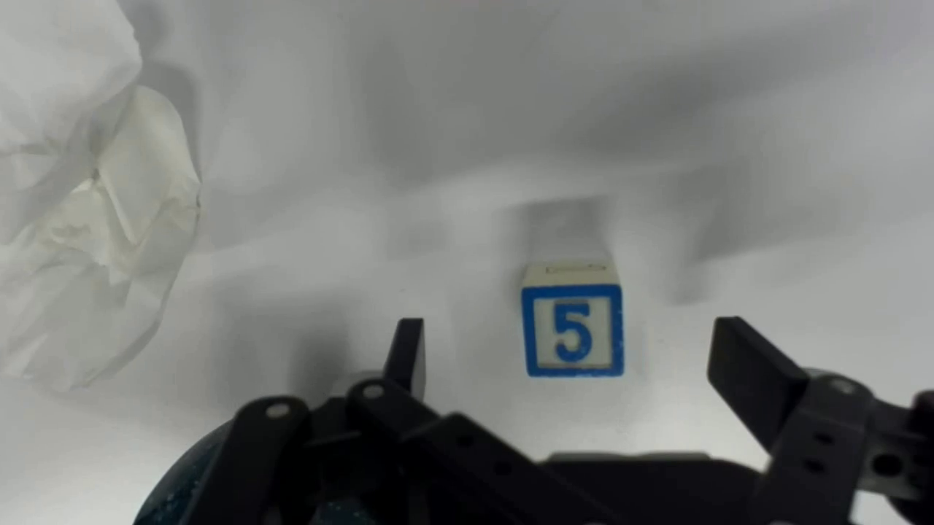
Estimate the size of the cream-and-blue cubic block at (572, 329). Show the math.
Actual size ≈ 3.7 cm
Opposite edges: (571, 262), (574, 375)
Apparent size = sqrt((574 - 571)^2 + (375 - 262)^2) = 113 px
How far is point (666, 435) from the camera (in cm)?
19.7
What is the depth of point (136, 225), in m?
0.202
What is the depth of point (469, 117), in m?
0.181
